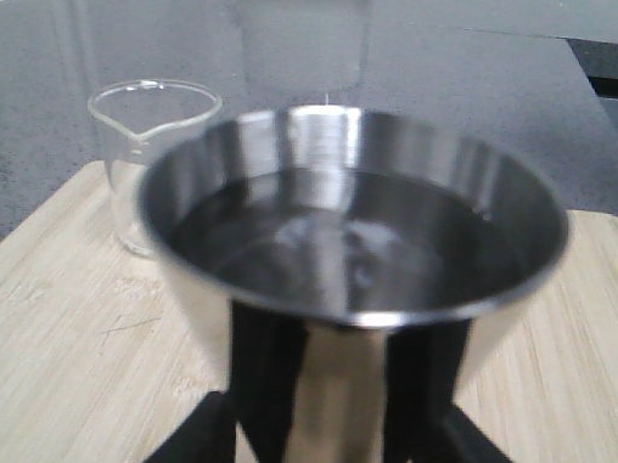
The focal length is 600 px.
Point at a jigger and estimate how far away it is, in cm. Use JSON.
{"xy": [357, 250], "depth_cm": 11.2}
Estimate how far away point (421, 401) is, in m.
0.08
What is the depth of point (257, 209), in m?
0.11
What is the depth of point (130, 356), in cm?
20.6
